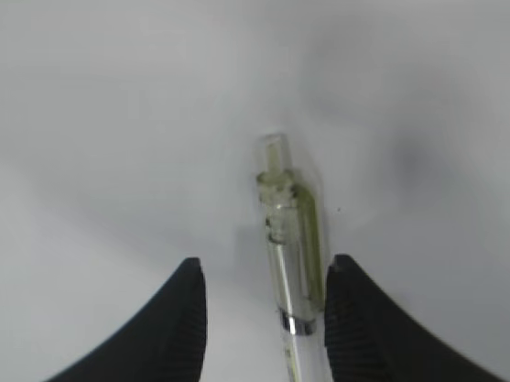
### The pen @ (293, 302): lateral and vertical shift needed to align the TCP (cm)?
right 0.9 cm / down 1.9 cm

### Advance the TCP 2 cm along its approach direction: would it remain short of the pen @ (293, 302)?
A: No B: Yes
A: No

